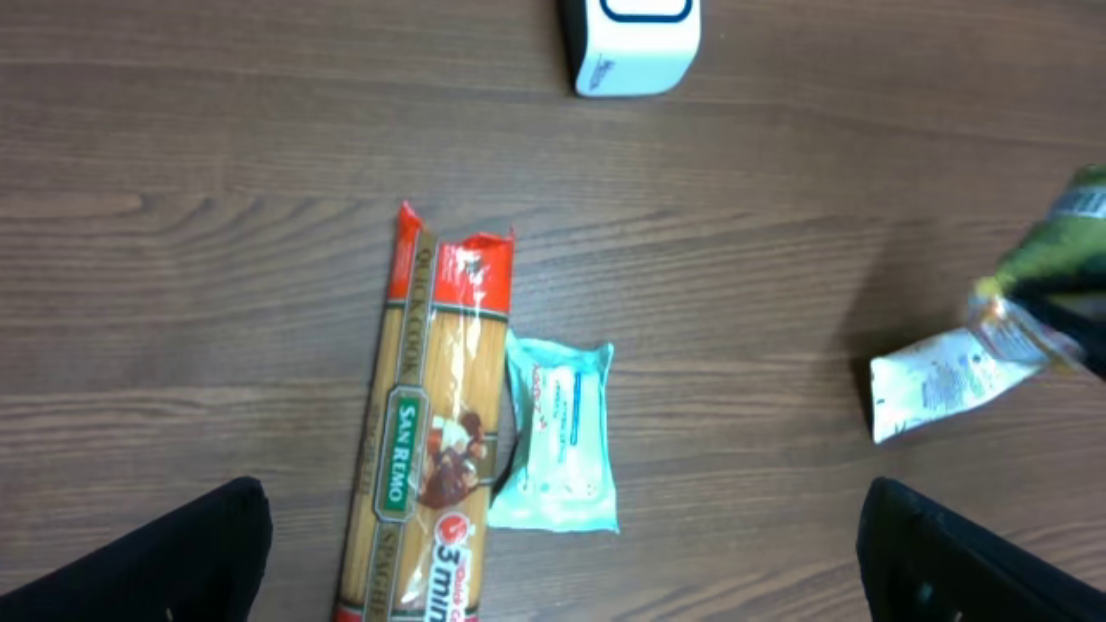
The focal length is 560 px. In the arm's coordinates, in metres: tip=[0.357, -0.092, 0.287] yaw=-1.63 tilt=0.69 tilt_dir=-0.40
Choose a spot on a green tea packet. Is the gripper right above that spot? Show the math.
Green tea packet: at (1077, 234)
Where the gripper would land: (437, 442)
Error right in the picture: about 0.349 m
Error up in the picture: about 0.125 m
Picture right, in the arm's axes = (cos(yaw), sin(yaw)) = (cos(-1.63), sin(-1.63)) = (-0.059, -0.998)
Picture up, in the arm's axes = (-sin(yaw), cos(yaw)) = (0.998, -0.059)
Move = error right * picture right + error up * picture up = 0.349 * (-0.059, -0.998) + 0.125 * (0.998, -0.059) = (0.104, -0.356) m
New position = tip + move = (0.357, -0.092) + (0.104, -0.356) = (0.461, -0.448) m
Length of the move = sqrt(0.104^2 + (-0.356)^2) = 0.371 m
Lined up (within 0.02 m)? 0.371 >= 0.02, so no
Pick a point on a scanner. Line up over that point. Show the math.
Scanner: at (635, 40)
Where the gripper would land: (437, 442)
Error right in the picture: about 0.121 m
Error up in the picture: about 0.278 m
Picture right, in the arm's axes = (cos(yaw), sin(yaw)) = (cos(-1.63), sin(-1.63)) = (-0.059, -0.998)
Picture up, in the arm's axes = (-sin(yaw), cos(yaw)) = (0.998, -0.059)
Move = error right * picture right + error up * picture up = 0.121 * (-0.059, -0.998) + 0.278 * (0.998, -0.059) = (0.270, -0.137) m
New position = tip + move = (0.357, -0.092) + (0.270, -0.137) = (0.627, -0.229) m
Length of the move = sqrt(0.270^2 + (-0.137)^2) = 0.303 m
Lined up to begin with (within 0.02 m)? 0.303 >= 0.02, so no
